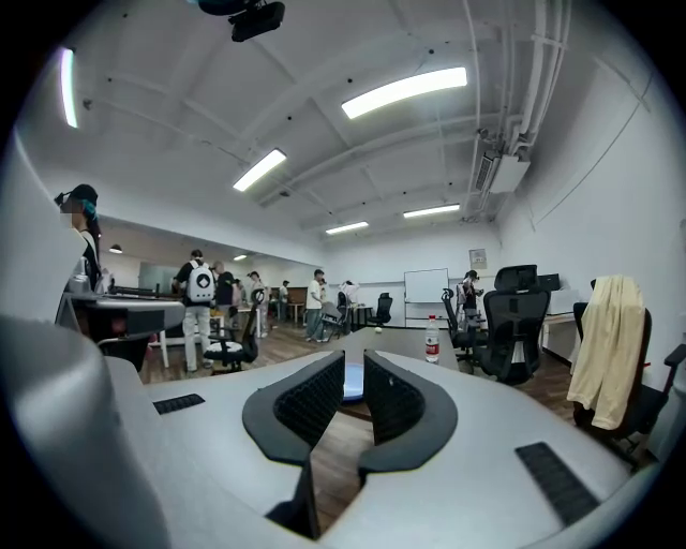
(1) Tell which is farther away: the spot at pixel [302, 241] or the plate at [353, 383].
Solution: spot at pixel [302, 241]
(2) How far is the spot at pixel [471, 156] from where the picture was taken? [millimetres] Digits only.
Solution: 1974
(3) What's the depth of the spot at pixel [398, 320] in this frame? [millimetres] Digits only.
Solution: 4222
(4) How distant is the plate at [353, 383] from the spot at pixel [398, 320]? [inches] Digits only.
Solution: 157.7
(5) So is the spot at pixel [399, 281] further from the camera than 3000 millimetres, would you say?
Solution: Yes
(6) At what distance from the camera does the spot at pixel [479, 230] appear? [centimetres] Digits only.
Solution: 352.2
